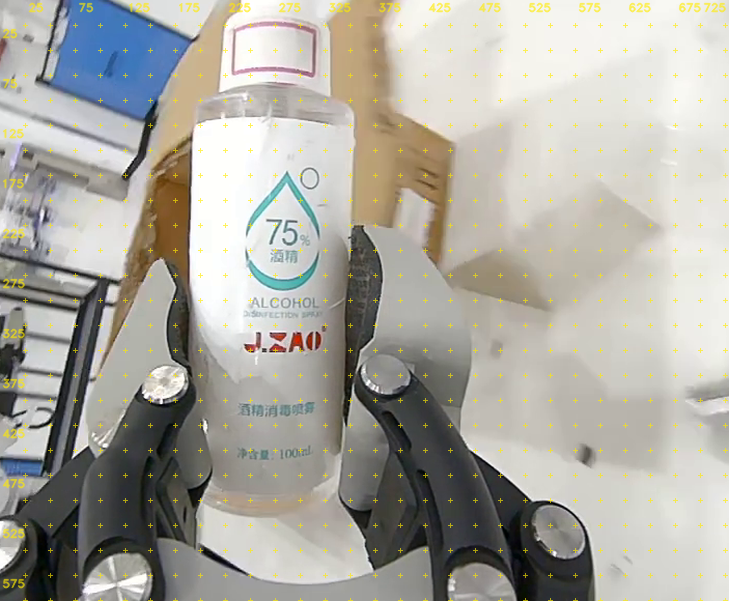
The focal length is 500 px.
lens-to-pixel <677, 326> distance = 25.7 cm
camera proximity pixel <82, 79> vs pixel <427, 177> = pixel <427, 177>
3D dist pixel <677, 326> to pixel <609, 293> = 4.0 cm
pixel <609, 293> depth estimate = 28.7 cm
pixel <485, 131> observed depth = 38.6 cm
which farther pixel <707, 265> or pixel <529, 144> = pixel <529, 144>
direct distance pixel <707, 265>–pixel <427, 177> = 19.1 cm
